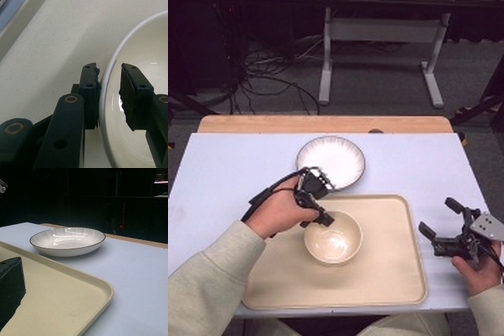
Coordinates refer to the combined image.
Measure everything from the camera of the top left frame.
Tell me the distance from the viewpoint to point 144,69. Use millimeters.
It's roughly 138 mm from the lens.
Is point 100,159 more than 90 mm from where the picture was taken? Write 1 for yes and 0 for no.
1
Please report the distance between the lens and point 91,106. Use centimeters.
Approximately 8.1 cm.
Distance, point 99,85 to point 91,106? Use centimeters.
About 1.4 cm, straight-line.
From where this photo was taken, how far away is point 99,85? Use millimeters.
Estimated at 87 mm.
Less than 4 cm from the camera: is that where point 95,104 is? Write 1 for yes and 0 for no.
0
